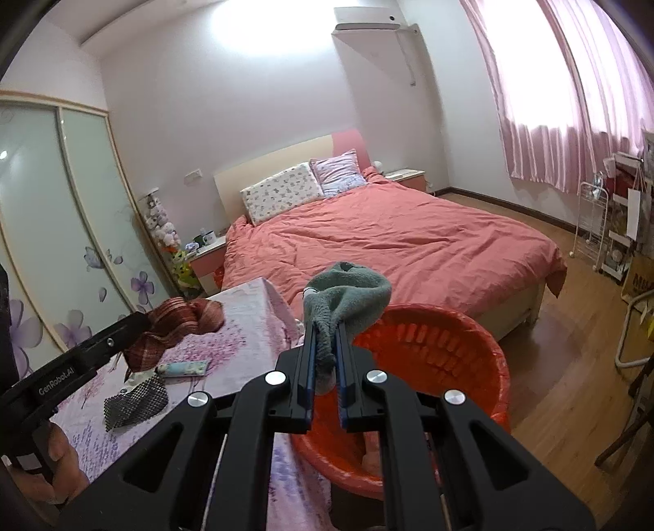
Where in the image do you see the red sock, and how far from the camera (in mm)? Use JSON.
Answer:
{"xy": [180, 317], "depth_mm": 141}

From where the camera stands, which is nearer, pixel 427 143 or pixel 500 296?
pixel 500 296

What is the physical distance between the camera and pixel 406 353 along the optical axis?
0.382 metres

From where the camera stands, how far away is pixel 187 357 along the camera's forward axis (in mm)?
379

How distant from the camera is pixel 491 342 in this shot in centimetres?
24.7

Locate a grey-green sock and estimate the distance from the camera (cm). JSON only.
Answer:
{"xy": [348, 295], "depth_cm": 11.7}

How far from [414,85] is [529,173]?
157.3cm

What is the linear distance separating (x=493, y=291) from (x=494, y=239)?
299 millimetres

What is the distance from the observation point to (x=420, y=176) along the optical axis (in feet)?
7.248

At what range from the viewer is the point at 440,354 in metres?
0.355

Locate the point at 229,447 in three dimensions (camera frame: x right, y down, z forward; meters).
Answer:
(-0.022, 0.040, 0.042)

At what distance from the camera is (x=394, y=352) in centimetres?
38.2

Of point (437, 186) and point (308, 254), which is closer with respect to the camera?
point (308, 254)

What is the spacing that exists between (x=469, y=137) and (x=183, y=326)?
2893mm

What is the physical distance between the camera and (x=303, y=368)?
82mm

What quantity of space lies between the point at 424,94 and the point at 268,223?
89.77 inches

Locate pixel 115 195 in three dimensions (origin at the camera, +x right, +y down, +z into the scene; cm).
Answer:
(-181.8, -60.6, 153.3)

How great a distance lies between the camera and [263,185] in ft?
6.606

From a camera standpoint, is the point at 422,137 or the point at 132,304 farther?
the point at 422,137
